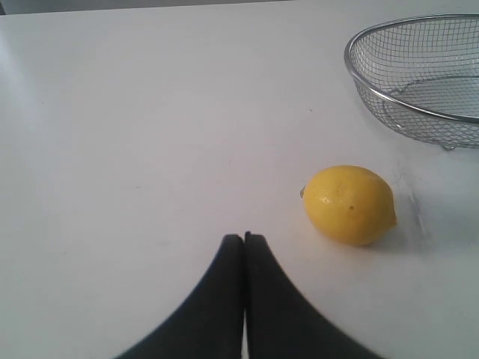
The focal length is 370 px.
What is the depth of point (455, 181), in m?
0.32
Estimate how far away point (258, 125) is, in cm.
38.6
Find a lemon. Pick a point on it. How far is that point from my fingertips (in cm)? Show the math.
Where the fingertips would meet: pixel (243, 260), depth ~ 12.0 cm
Lemon: pixel (349, 204), depth ~ 23.6 cm
Forward = object depth - fingertip depth = 23.6 - 12.0 = 11.6 cm
Right of the fingertips ~ 6.9 cm
Down from the fingertips ~ -0.5 cm
Distance = sqrt(forward**2 + right**2 + down**2) = sqrt(11.6**2 + 6.9**2 + (-0.5)**2) = 13.5 cm
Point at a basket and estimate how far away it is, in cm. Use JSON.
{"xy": [419, 67], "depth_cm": 44.1}
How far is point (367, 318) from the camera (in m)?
0.23
